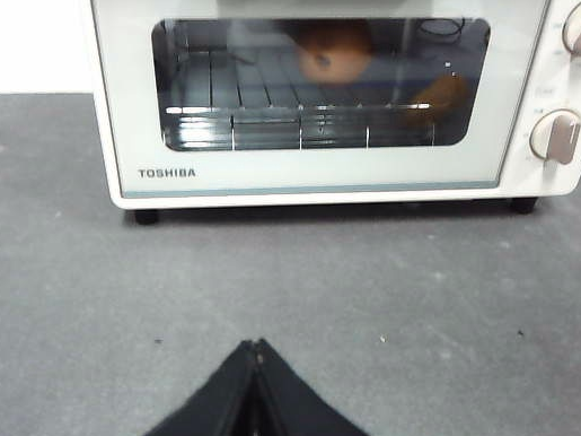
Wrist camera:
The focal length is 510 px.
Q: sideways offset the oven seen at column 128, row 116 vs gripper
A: I'd say 8.8 centimetres left.
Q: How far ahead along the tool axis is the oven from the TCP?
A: The oven: 26.3 centimetres.
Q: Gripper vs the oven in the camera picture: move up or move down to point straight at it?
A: Up, in the camera frame.
